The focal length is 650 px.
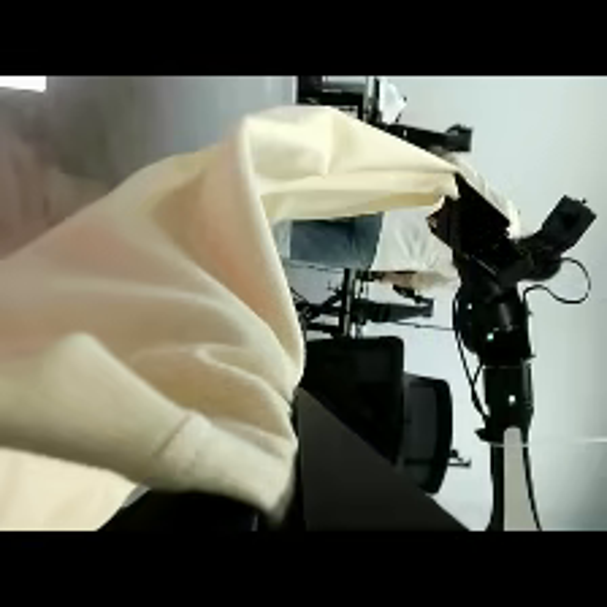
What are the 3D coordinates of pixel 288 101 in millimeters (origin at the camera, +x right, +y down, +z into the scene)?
(10, -355, 1085)

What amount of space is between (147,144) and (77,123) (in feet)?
0.427

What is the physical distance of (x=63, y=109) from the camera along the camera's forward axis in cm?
41.2

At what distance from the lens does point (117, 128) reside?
1.625 ft

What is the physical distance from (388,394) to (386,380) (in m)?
0.037

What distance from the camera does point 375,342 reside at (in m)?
1.761

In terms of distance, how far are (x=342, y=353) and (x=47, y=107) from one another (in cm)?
143.8

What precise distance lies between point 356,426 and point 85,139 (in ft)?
4.557

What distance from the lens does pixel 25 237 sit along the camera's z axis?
0.382 metres

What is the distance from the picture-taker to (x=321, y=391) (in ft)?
5.819

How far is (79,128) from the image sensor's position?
1.426ft

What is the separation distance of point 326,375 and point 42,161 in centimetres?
143.4

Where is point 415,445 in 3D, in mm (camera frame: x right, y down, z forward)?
(352, 349, 1721)

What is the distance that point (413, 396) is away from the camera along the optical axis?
1743mm

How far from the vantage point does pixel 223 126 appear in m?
0.752

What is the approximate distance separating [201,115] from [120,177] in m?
0.208

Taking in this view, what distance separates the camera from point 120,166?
1.660ft

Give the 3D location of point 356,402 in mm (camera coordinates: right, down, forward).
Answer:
(196, 236, 1740)
